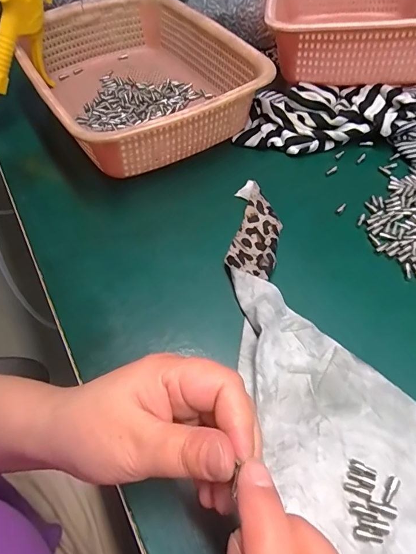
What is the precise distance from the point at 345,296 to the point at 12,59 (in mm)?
416

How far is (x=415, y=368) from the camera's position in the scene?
0.290 m

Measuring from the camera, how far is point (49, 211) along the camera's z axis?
15.47 inches

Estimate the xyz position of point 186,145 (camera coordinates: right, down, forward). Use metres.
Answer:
(-0.022, -0.130, 0.377)

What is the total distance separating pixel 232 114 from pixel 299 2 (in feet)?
0.991

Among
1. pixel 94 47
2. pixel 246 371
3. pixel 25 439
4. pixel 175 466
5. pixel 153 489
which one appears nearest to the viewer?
pixel 175 466

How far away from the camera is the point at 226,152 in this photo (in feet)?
1.392

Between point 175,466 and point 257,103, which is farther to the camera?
point 257,103

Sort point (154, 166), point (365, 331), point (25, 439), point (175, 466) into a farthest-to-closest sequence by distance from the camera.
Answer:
point (154, 166) > point (365, 331) > point (25, 439) > point (175, 466)

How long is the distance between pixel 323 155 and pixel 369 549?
12.99 inches

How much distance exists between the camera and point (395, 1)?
21.95 inches

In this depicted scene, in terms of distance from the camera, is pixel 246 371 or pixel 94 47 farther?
pixel 94 47

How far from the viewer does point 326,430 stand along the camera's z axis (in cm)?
25.0

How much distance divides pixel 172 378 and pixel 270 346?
100 millimetres

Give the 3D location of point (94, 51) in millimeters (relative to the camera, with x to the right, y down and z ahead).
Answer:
(-158, -314, 517)

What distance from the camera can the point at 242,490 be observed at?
164 millimetres

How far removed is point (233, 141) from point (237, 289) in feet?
0.647

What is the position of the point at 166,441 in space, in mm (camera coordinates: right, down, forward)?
(-19, 74, 187)

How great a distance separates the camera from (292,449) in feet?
0.802

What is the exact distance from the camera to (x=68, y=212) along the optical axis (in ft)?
1.301

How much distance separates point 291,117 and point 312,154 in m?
0.046

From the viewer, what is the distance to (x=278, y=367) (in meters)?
0.277

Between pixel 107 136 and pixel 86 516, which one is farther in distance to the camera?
pixel 86 516
